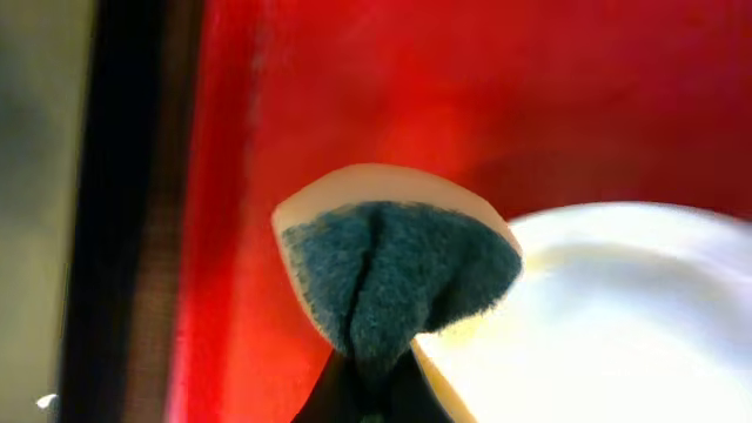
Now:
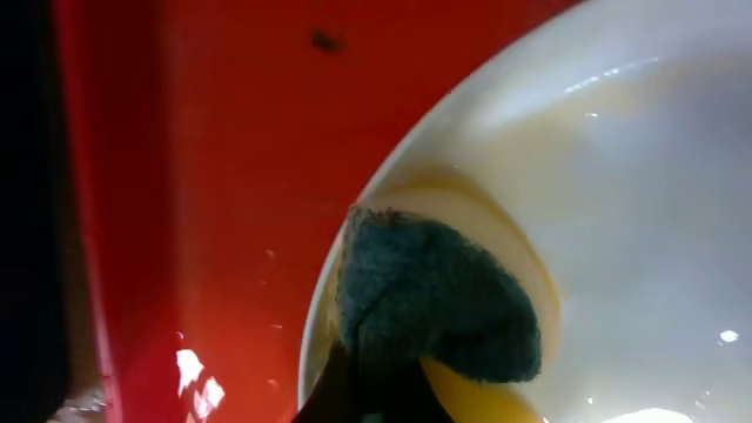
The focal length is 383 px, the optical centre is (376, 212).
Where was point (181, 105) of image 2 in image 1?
[240, 247]
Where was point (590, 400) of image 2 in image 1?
out of view
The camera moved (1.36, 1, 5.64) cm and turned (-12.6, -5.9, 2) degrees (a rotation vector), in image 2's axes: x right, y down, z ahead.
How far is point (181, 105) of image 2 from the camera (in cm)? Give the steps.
Same point in image 1: (240, 247)
Lens distortion: small
With the camera's turn undone = (240, 247) rotated by (12.6, 5.9, -2) degrees = (283, 167)
Shift in x = 283 - 181 = 102 px
Pixels from centre = 283 - 376 = -93 px
Depth = (focal length * move right - pixels from centre * move ahead) / shift = (383 * 1.36 - (-93) * 5.64) / 102 = (520.88 - (-524.52)) / 102 = 1045.4 / 102 = 10.2 cm
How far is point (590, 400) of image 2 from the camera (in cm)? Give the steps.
Same point in image 1: out of view, so can't triangulate
Estimated depth ~ 9.6 cm
